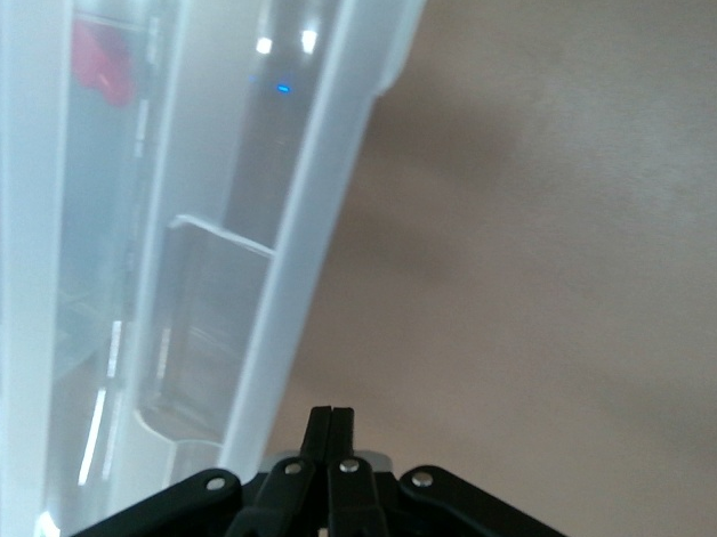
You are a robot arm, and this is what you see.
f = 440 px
<question>Which one is more in the foreground, pixel (626,190) or pixel (357,218)?
A: pixel (357,218) B: pixel (626,190)</question>
<answer>B</answer>
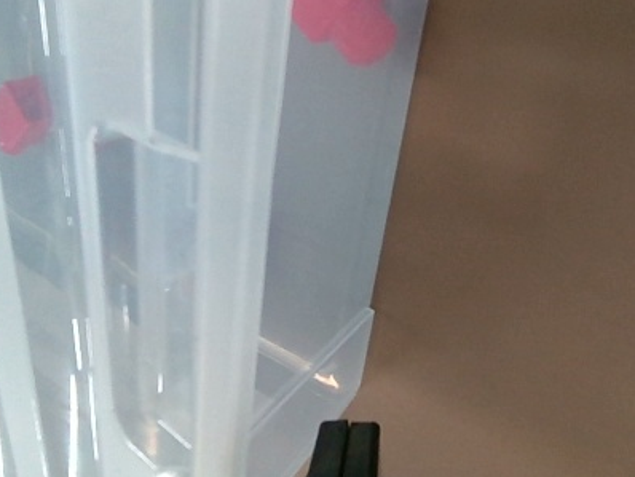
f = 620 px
<question>Which one is more in the foreground, pixel (147,412) or pixel (377,137)?
A: pixel (377,137) B: pixel (147,412)</question>
<answer>B</answer>
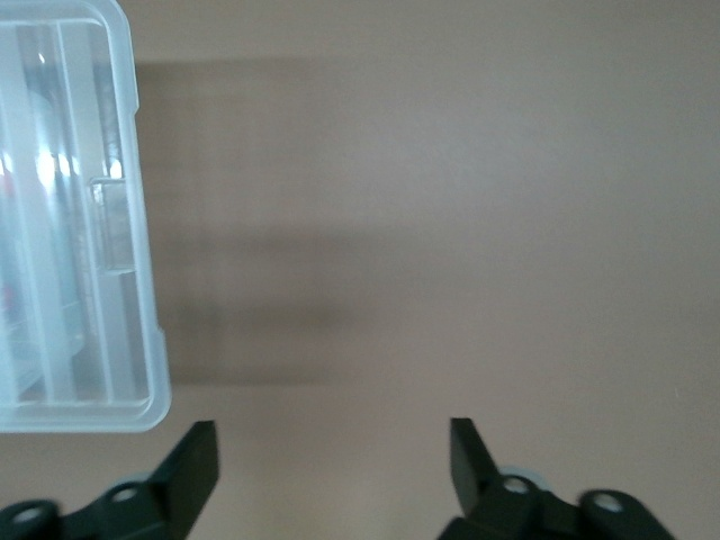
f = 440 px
<question>Which one is more in the foreground, pixel (645,465) or pixel (623,75)?
A: pixel (645,465) B: pixel (623,75)</question>
<answer>B</answer>
